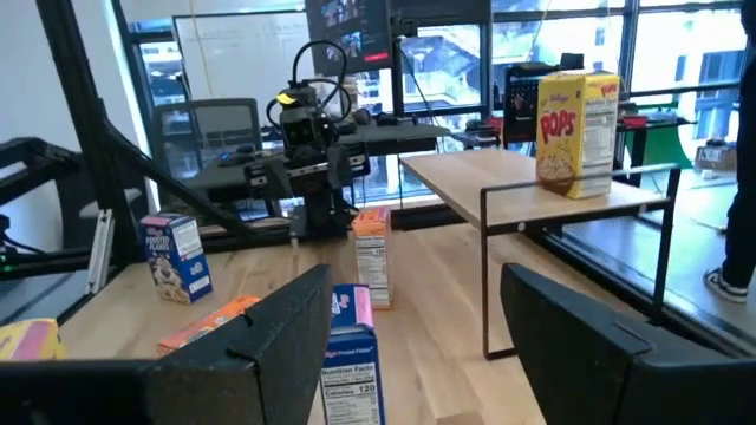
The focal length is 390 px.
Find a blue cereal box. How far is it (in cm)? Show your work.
Pixel: (177, 260)
Edges: (164, 214), (188, 302)
Span in pixels = √((188 − 164)² + (302 − 214)²) = 91 px
True span ≈ 13.0 cm
Depth = focal length × true span / span in pixels = 390 × 13.0 / 91 = 55.7 cm
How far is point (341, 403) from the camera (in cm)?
26.1
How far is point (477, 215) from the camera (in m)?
0.382
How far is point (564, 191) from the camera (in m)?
0.416
